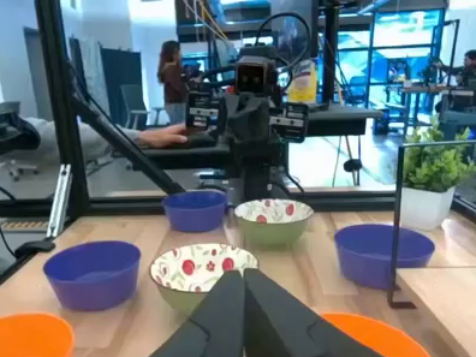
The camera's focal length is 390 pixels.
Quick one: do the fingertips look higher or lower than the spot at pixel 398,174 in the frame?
lower
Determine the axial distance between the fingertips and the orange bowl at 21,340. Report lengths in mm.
202 mm
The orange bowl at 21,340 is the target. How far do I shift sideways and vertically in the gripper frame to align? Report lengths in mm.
left: 182 mm / down: 176 mm
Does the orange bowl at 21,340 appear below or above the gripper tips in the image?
below
